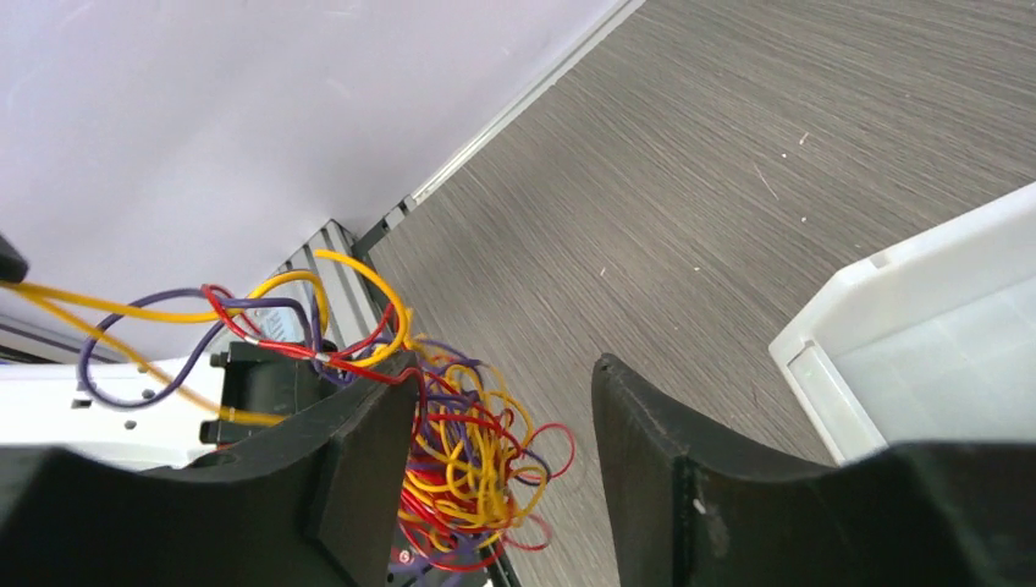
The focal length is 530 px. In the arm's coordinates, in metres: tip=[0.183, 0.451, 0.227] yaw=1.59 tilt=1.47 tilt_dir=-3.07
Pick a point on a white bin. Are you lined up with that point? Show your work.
White bin: pixel (904, 351)
Going straight down, the gripper lands at: (681, 508)
Gap right in the picture ≈ 0.132 m
Gap up in the picture ≈ 0.063 m
Picture right, in the arm's axes = (cos(yaw), sin(yaw)) = (cos(1.59), sin(1.59)) = (-0.019, 1.000)
Picture up, in the arm's axes = (-sin(yaw), cos(yaw)) = (-1.000, -0.019)
Move = gap right · picture right + gap up · picture up = 0.132 · (-0.019, 1.000) + 0.063 · (-1.000, -0.019) = (-0.066, 0.131) m
New position = tip + move = (0.183, 0.451) + (-0.066, 0.131) = (0.117, 0.582) m
Distance to move = √((-0.066)² + 0.131²) = 0.147 m
Lined up (within 0.02 m)? 0.147 ≥ 0.02, so no
